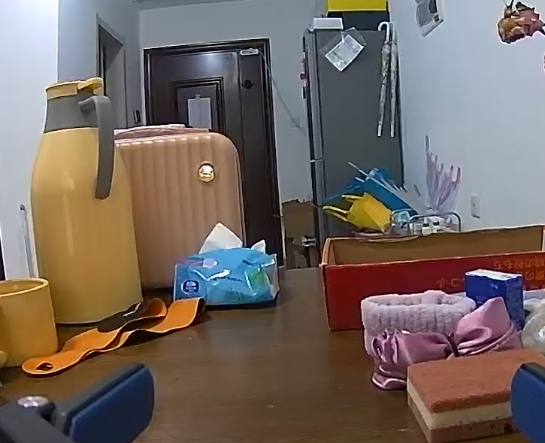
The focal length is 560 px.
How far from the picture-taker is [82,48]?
3.332 m

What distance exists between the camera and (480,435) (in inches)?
12.36

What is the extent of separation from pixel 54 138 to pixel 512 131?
1594 millimetres

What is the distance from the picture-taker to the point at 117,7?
4228 mm

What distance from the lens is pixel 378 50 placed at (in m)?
3.356

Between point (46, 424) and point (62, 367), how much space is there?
466 mm

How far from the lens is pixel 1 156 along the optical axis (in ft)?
9.515

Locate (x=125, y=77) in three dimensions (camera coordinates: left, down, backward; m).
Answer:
(1.273, -1.222, -4.605)

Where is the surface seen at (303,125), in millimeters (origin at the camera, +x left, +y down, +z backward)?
(-275, -874, -5094)

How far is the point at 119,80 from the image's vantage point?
4.438m

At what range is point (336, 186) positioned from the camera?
3.447 meters

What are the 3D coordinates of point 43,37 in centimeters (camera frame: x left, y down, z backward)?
(131.0, -102.7, -286.3)

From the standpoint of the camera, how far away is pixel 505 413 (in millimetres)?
313

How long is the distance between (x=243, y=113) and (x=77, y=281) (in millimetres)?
4594

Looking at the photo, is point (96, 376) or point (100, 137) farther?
point (100, 137)

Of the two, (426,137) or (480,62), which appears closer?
(480,62)

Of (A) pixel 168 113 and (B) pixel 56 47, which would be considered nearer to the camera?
(B) pixel 56 47

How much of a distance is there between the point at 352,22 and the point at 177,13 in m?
2.231

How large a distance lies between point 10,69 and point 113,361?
2.869 metres

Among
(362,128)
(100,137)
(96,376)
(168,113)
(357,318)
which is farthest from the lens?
(168,113)

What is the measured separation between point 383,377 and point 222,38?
4.984m

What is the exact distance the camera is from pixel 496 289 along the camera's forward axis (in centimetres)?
43.2

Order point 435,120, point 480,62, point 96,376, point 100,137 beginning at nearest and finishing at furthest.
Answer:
point 96,376 < point 100,137 < point 480,62 < point 435,120
